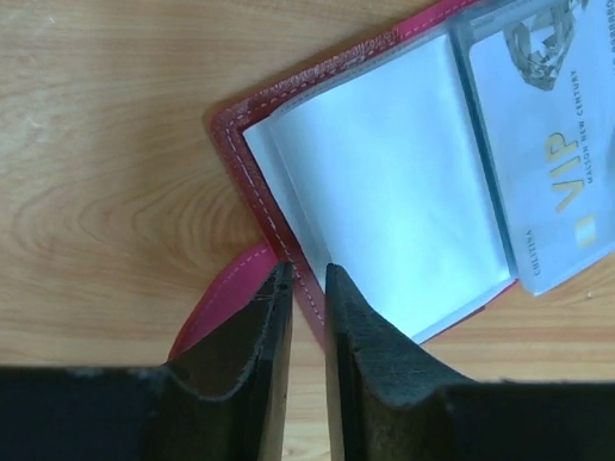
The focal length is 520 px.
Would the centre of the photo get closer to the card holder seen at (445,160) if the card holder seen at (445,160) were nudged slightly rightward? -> No
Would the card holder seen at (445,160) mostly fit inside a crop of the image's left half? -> No
